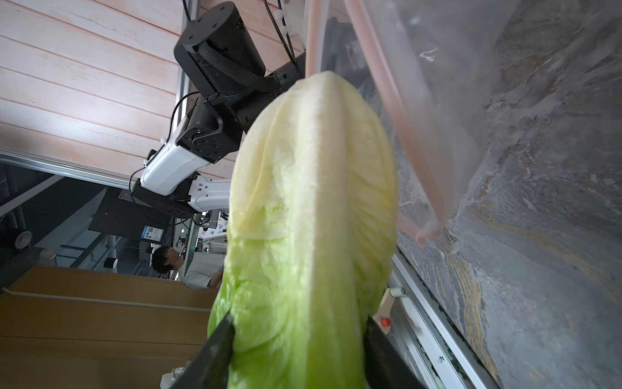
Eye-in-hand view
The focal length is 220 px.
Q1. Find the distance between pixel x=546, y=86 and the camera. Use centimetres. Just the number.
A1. 18.7

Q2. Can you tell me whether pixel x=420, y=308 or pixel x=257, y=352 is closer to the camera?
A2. pixel x=257, y=352

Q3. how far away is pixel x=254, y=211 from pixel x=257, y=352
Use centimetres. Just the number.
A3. 4.3

